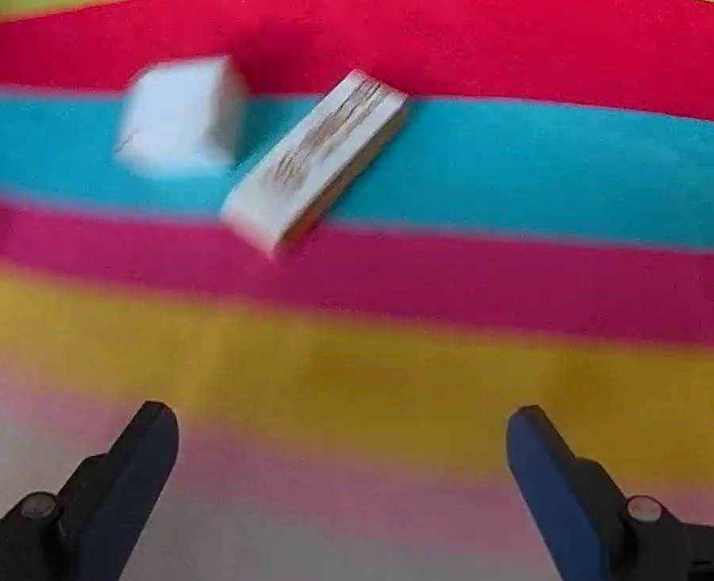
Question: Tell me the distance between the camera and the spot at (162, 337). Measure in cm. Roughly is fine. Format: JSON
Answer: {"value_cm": 17}

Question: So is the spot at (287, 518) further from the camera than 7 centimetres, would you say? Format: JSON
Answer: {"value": true}

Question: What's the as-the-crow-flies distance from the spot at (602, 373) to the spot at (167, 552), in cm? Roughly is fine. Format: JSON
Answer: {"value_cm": 14}

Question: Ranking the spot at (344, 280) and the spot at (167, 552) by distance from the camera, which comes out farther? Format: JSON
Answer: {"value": "spot at (344, 280)"}

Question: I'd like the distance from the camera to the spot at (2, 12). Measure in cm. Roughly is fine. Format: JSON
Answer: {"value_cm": 24}

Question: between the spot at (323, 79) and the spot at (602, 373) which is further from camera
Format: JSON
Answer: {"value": "spot at (323, 79)"}

